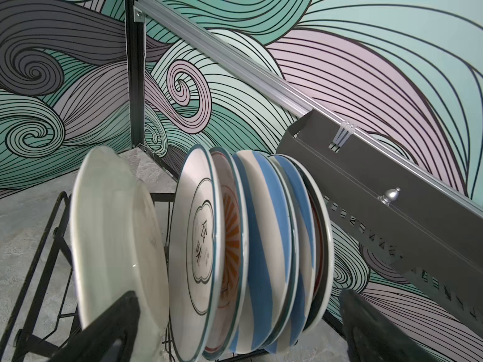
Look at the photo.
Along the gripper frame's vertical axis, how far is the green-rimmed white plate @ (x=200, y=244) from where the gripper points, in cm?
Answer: down 7.6 cm
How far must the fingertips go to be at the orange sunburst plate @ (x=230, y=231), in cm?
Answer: 6.7 cm
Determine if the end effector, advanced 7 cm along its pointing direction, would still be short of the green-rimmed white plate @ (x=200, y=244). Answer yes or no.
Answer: yes
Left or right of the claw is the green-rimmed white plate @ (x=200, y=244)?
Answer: left
